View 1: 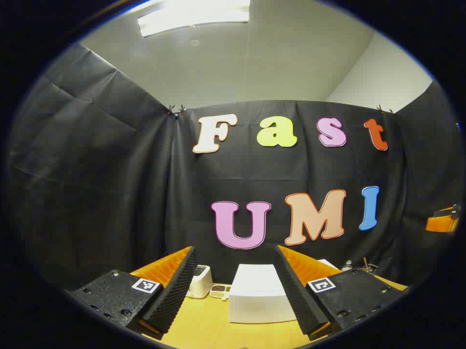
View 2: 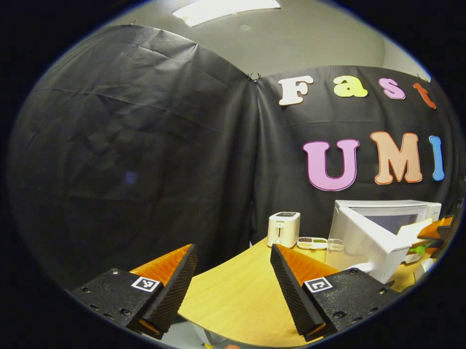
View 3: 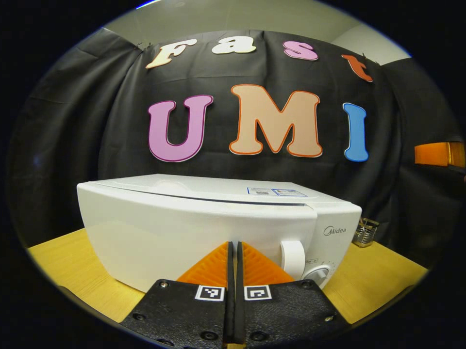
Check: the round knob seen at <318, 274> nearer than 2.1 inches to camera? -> Nope.
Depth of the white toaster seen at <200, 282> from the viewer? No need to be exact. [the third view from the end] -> 21 inches.
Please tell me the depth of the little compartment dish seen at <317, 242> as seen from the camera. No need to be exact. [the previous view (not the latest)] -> 23 inches.
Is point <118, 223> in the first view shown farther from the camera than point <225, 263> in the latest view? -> Yep.
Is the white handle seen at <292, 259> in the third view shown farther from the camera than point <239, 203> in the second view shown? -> Nope.
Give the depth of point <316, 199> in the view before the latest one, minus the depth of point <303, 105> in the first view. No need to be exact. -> -5 inches.
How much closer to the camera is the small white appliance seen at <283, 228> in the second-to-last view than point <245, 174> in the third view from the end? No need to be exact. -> 10 inches.
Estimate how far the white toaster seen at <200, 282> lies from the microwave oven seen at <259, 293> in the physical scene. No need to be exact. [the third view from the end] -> 13 inches.
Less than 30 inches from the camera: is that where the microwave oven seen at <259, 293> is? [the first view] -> Yep.
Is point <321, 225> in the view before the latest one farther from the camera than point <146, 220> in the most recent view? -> Yep.
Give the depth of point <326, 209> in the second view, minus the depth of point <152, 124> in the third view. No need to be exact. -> 4 inches.
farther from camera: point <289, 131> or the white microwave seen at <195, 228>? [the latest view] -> Point <289, 131>.
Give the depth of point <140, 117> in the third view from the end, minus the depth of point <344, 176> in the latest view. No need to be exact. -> 8 inches.
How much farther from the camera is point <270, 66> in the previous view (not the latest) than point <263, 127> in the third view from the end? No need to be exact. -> 7 inches.
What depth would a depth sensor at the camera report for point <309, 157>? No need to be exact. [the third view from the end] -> 30 inches.
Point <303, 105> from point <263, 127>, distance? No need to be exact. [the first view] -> 14 inches.
